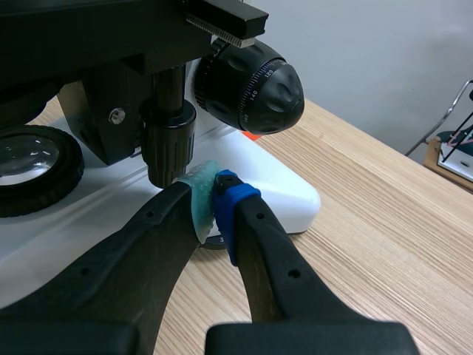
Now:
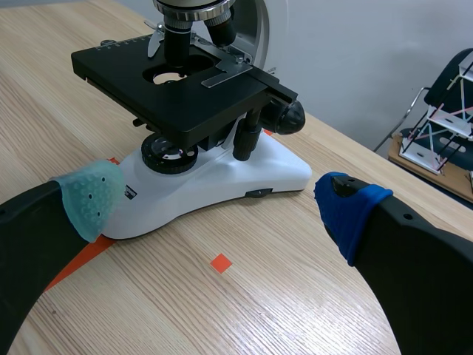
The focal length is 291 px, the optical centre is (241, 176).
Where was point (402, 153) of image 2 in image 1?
[442, 162]
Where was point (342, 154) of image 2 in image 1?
[371, 166]
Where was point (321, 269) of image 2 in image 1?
out of view
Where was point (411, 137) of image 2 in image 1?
[452, 142]
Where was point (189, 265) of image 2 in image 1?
out of view
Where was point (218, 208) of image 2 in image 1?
hidden
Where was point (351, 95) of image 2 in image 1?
[376, 92]
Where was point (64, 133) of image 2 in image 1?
out of view
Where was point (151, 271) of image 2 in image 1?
out of view
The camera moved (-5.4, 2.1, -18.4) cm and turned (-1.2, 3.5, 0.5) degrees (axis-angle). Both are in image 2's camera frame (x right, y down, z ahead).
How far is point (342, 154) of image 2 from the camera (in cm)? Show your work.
Same point in image 1: (371, 166)
Lens distortion: small
Corrected for the turn = (371, 166) rotated by (1.2, -3.5, -0.5) degrees = (350, 159)
Shift in x = 350 − 342 = 8 px, too small to triangulate
Estimated depth ≈ 54.3 cm
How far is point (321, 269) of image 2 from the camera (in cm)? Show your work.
Same point in image 1: out of view, so can't triangulate
Estimated depth ≈ 36.2 cm
